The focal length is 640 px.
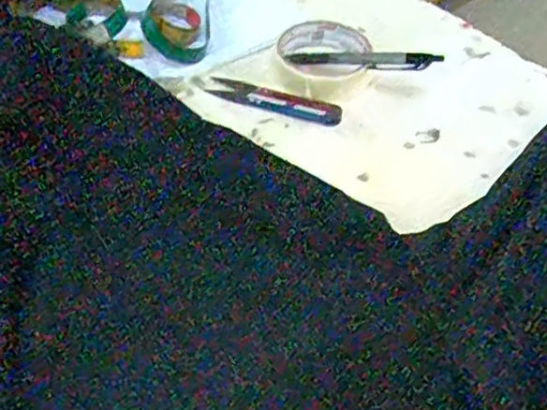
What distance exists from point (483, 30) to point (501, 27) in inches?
0.92

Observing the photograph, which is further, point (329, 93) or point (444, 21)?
point (444, 21)

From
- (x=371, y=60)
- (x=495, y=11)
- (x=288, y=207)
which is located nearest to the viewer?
(x=288, y=207)

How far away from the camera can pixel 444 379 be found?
355 mm

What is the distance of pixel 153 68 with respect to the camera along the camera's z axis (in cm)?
54.3

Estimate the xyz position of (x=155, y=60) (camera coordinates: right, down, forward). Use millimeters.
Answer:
(-102, -125, 548)

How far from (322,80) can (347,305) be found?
0.22m

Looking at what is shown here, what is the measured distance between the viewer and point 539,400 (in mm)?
337

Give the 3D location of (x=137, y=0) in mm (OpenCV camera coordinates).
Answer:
(-132, -198, 611)

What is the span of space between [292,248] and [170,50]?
248 millimetres

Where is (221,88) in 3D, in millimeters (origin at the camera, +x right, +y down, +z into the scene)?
(-45, -100, 546)

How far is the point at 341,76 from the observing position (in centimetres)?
52.4

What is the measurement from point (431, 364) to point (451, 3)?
0.39 metres

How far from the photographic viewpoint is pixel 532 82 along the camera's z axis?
56.8 centimetres

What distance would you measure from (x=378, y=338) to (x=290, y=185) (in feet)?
0.35

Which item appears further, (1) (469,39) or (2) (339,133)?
(1) (469,39)

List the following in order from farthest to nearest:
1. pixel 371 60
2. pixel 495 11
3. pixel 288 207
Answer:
pixel 495 11 → pixel 371 60 → pixel 288 207

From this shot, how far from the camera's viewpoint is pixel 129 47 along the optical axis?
558mm

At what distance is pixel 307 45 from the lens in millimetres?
582

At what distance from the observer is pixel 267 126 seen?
513 millimetres

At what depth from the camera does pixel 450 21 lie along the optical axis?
0.62m

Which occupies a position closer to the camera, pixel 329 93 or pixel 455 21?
pixel 329 93

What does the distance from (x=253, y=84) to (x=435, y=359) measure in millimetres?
283
